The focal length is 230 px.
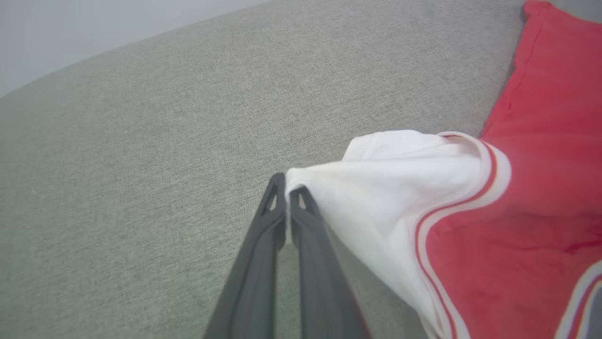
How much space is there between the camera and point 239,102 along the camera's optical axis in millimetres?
209

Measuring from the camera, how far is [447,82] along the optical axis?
199 millimetres

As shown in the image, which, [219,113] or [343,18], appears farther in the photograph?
[343,18]

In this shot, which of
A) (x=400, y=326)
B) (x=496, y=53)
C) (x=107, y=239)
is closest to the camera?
(x=400, y=326)

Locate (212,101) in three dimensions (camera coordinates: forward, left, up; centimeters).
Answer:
(21.3, 8.1, 5.7)

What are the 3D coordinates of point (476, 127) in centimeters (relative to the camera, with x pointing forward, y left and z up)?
(17.5, -13.6, 2.7)

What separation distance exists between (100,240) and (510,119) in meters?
0.312

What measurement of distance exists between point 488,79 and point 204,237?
26.4cm

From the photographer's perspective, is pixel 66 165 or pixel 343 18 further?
pixel 343 18

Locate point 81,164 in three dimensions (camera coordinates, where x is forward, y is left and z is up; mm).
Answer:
(191, 189, -1)

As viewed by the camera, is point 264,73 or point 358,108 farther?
point 264,73

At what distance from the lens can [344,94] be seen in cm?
20.1

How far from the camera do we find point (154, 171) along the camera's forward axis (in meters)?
0.178

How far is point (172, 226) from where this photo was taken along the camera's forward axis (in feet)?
0.503

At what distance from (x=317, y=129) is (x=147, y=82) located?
0.199 m

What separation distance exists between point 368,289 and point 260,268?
0.093 m

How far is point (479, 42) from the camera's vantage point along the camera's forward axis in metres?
0.225

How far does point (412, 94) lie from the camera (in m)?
0.195

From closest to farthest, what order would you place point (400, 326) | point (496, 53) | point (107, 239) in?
point (400, 326), point (107, 239), point (496, 53)

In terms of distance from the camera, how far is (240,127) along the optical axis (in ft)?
0.631

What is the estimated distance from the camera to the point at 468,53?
218 mm

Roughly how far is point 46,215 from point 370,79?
11.34 inches
